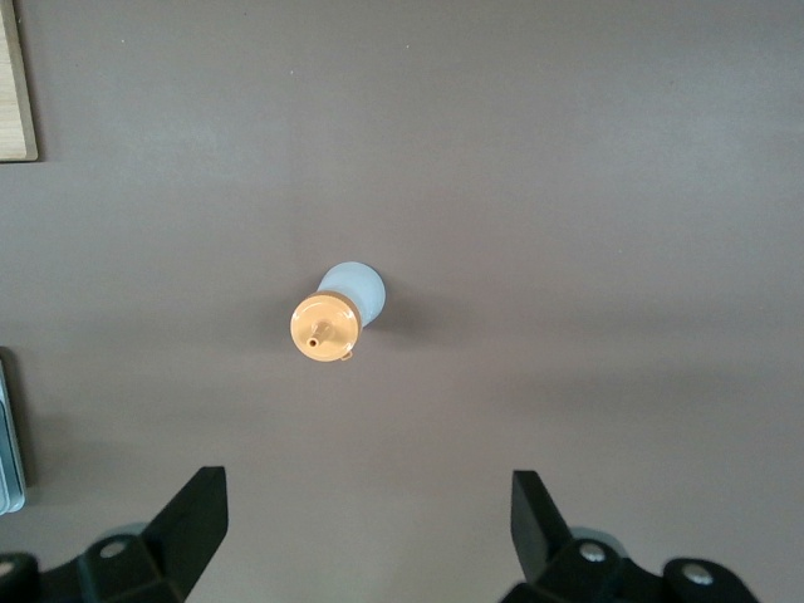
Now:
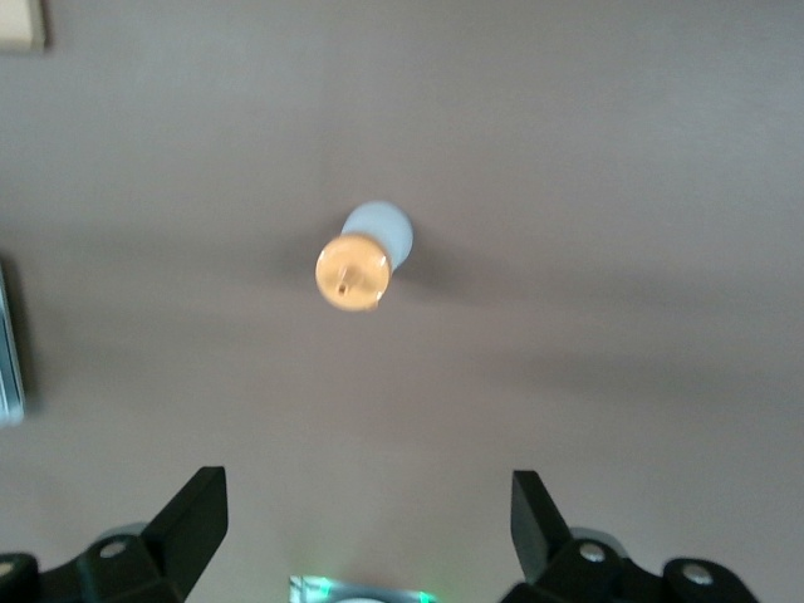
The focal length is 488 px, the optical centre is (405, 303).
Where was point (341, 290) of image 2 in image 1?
[312, 343]
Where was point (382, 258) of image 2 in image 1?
[350, 310]
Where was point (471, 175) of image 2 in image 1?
[431, 227]
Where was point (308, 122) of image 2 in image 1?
[277, 197]
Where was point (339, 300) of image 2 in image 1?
[313, 352]
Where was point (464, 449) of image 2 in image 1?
[460, 490]
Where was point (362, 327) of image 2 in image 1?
[347, 380]
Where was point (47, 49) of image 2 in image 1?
[40, 161]
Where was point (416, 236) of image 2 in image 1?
[388, 289]
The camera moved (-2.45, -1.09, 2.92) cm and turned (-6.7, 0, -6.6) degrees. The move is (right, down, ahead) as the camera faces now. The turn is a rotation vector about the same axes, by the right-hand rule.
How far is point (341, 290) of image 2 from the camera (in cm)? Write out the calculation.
Same point in image 1: (312, 343)
Lens distortion: small
Corrected for the turn = (312, 343) rotated by (6.7, 0, 6.6) degrees = (311, 275)
Shift in x = 311 - 341 = -30 px
Pixels from centre = 311 - 405 = -94 px
Depth = (focal length * move right - pixels from centre * move ahead) / shift = (488 * (-2.45) - (-94) * 2.92) / (-30) = (-1195.6 - (-274.48)) / (-30) = -921.12 / (-30) = 30.7 cm
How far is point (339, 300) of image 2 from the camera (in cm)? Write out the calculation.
Same point in image 1: (313, 352)
Lens distortion: small
Corrected for the turn = (313, 352) rotated by (6.7, 0, 6.6) degrees = (312, 284)
Shift in x = 312 - 339 = -27 px
Pixels from centre = 312 - 405 = -93 px
Depth = (focal length * move right - pixels from centre * move ahead) / shift = (488 * (-2.45) - (-93) * 2.92) / (-27) = (-1195.6 - (-271.56)) / (-27) = -924.04 / (-27) = 34.2 cm
